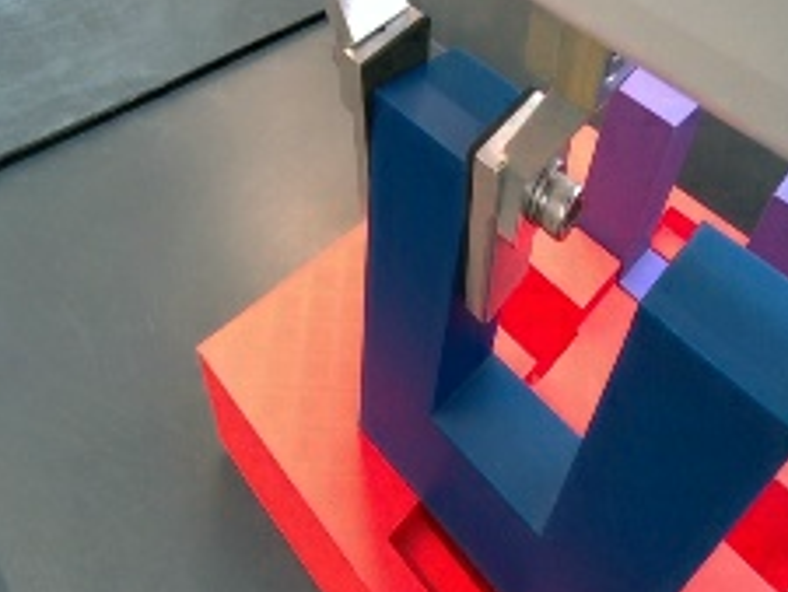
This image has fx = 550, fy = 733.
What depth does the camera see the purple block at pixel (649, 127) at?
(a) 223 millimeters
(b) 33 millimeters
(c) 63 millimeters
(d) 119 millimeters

a

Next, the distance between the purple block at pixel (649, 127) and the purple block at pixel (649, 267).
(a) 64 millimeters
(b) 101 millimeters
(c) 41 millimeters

a

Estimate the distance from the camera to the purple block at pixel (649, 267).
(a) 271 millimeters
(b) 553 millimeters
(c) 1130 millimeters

a

